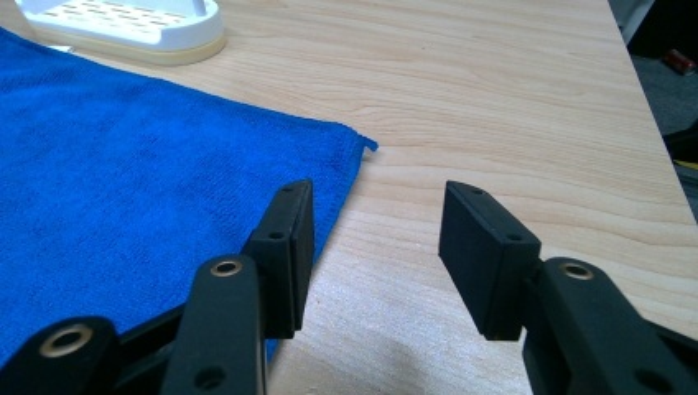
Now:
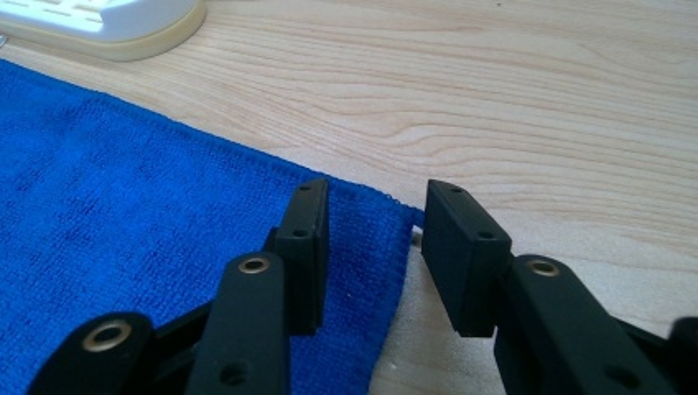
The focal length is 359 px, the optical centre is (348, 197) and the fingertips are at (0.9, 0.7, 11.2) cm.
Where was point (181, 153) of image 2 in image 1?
[216, 114]
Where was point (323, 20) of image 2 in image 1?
[309, 51]
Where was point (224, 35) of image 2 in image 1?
[240, 55]
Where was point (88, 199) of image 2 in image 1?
[153, 135]
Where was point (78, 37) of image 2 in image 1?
[135, 47]
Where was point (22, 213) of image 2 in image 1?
[105, 141]
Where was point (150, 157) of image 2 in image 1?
[194, 115]
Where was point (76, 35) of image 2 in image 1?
[135, 45]
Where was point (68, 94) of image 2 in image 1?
[133, 79]
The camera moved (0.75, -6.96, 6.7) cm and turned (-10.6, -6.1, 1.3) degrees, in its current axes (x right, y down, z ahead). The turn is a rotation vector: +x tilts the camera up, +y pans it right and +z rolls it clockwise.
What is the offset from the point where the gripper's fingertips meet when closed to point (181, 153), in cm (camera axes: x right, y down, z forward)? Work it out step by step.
In image 1: (216, 114)
Lens distortion: small
With the camera's turn undone = (216, 114) rotated by (10.6, 6.1, -1.3) degrees = (249, 47)
Disparity in y = 47 − 153 = -106 px
Pixels from centre = 47 − 197 = -150 px
Depth = (focal length × move down − pixels from centre × move ahead) / disparity = (359 × (-6.96) − (-150) × 6.7) / (-106) = (-2498.64 − (-1005)) / (-106) = -1493.64 / (-106) = 14.1 cm
Right of the camera = (x − centre x) × depth / focal length = (181 − 348) × 14.1 / 359 = -6.6 cm
Down from the camera = (y − centre y) × depth / focal length = (153 − 197) × 14.1 / 359 = -1.7 cm
From the fingertips = (right, down, depth) − fingertips = (-6.6, -1.7, 14.1) − (0.9, 0.7, 11.2) = (-7.5, -2.4, 2.9) cm
Between the fingers? no
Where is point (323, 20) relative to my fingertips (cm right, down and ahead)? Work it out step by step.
In image 1: (309, 51)
Lens distortion: small
With the camera's turn undone = (309, 51) rotated by (10.6, 6.1, -1.3) degrees = (341, -32)
Disparity in y = -32 − 20 = -52 px
Pixels from centre = -32 − 197 = -229 px
Depth = (focal length × move down − pixels from centre × move ahead) / disparity = (359 × (-6.96) − (-229) × 6.7) / (-52) = (-2498.64 − (-1534.3)) / (-52) = -964.34 / (-52) = 18.5 cm
Right of the camera = (x − centre x) × depth / focal length = (323 − 348) × 18.5 / 359 = -1.3 cm
Down from the camera = (y − centre y) × depth / focal length = (20 − 197) × 18.5 / 359 = -9.1 cm
From the fingertips = (right, down, depth) − fingertips = (-1.3, -9.1, 18.5) − (0.9, 0.7, 11.2) = (-2.2, -9.8, 7.3) cm
Between the fingers? no
